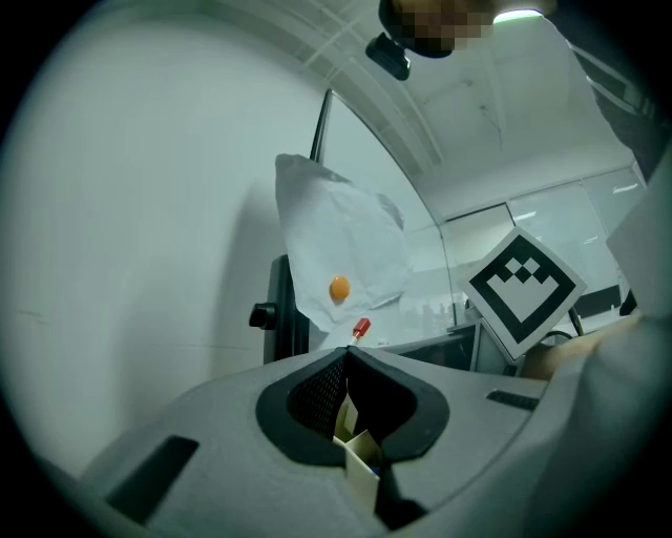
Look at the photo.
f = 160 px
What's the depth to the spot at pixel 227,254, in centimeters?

~38.3 centimeters

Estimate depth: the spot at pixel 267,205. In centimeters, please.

~50.1 centimeters

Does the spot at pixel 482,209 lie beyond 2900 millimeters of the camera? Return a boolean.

false

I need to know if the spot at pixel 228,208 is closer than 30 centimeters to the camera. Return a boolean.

false

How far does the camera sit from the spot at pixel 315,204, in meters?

~0.188 meters

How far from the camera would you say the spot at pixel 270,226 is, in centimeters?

~49.8 centimeters

